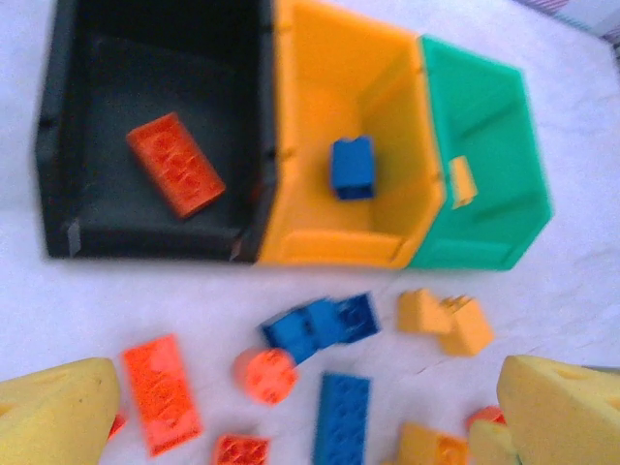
range to the spot at pixel (139, 149):
246 mm
range the black bin seen at (58, 145) to the yellow-orange bin seen at (329, 242):
164 mm
distance the spot at pixel (55, 38) to the spot at pixel (67, 88):
24 mm
